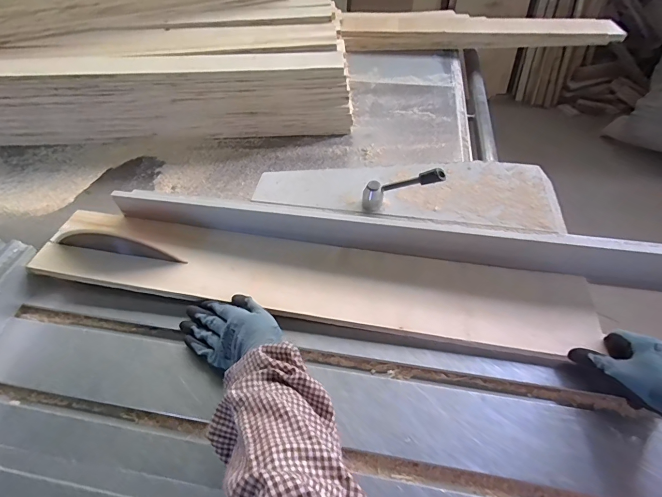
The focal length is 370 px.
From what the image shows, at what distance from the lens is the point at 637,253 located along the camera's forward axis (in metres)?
0.493

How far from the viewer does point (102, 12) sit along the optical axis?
0.783m

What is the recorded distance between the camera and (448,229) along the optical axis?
1.717ft

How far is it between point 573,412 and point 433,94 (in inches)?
28.26

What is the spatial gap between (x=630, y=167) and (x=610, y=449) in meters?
2.170

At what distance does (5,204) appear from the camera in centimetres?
66.6

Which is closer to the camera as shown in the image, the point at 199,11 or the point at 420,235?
the point at 420,235

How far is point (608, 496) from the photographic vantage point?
0.386m

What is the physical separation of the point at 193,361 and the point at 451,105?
771mm

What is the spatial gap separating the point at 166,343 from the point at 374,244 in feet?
1.075

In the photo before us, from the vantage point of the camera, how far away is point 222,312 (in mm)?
490

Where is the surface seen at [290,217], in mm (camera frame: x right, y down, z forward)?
(-60, -47, 544)

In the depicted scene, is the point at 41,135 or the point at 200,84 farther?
the point at 41,135

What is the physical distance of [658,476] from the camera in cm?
39.3

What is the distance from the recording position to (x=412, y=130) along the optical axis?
31.66 inches

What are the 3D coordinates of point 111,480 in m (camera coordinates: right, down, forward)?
(-0.238, 0.252, 0.397)

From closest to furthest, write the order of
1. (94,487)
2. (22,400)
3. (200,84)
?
(94,487) < (22,400) < (200,84)

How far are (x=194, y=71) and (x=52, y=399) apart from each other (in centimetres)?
58.1

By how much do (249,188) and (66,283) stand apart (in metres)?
0.328

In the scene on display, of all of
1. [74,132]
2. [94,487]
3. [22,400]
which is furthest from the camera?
[74,132]

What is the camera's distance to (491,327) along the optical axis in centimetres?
48.9

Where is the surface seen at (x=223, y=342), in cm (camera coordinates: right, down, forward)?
(-13.5, 11.8, 45.9)

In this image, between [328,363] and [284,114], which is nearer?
[328,363]
